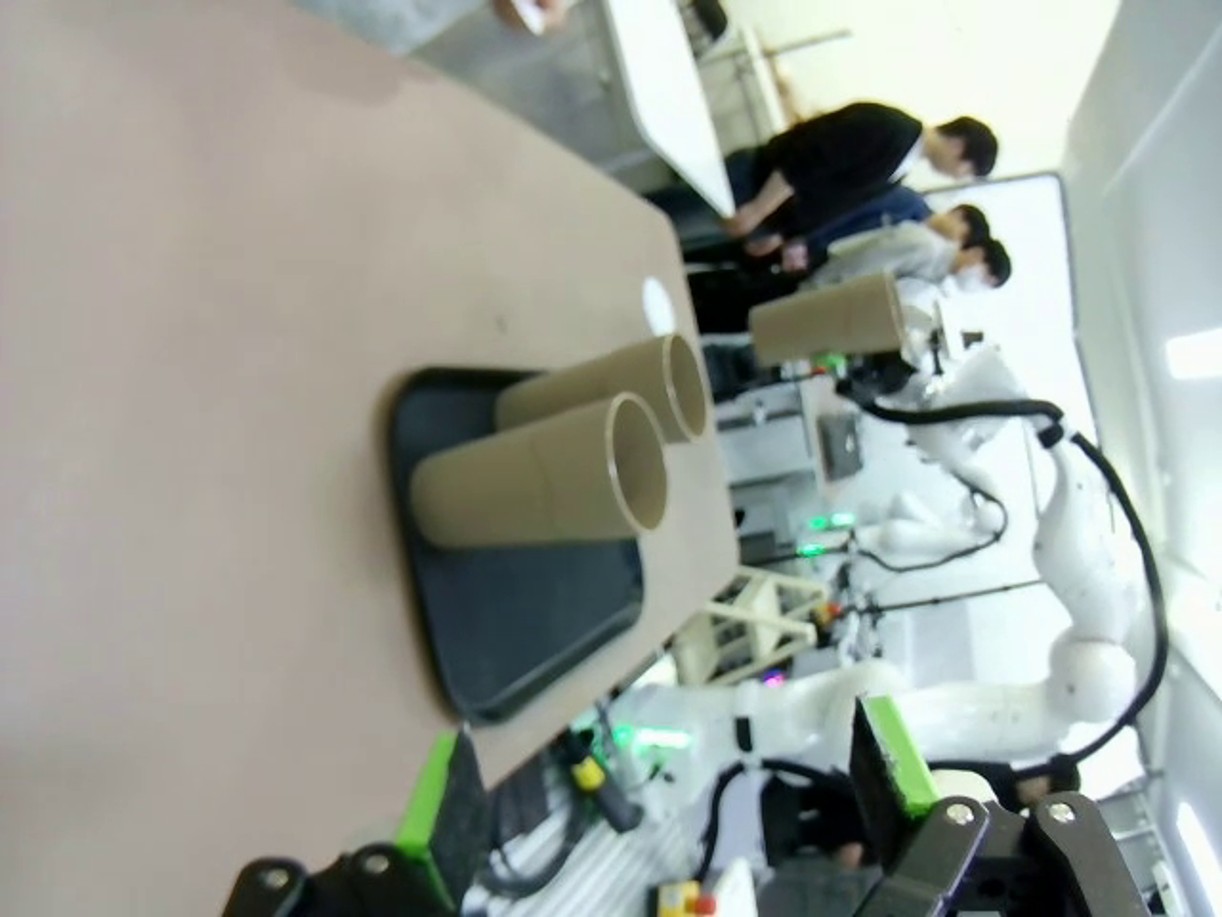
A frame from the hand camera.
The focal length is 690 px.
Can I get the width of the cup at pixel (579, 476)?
roughly 3 inches
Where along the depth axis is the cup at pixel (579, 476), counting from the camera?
roughly 15 inches
